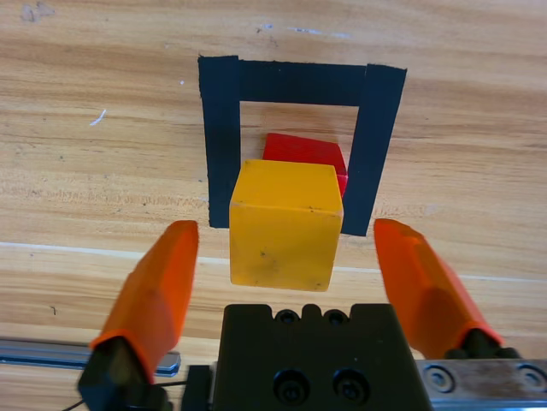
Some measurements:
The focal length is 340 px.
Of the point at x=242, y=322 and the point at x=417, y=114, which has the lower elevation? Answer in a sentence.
It's the point at x=417, y=114.

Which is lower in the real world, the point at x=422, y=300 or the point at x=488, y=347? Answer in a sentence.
The point at x=422, y=300 is lower.

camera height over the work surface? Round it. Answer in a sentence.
It's 18 cm up.

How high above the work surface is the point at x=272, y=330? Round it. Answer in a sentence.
It's 13 cm up.

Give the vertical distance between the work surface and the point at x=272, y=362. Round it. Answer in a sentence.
It's 14 cm up.

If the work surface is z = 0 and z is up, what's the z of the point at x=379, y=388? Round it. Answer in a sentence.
Its height is 14 cm.

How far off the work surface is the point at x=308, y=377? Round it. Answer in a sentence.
Its height is 14 cm.

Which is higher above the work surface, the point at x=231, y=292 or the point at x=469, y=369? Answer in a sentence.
The point at x=469, y=369 is higher.

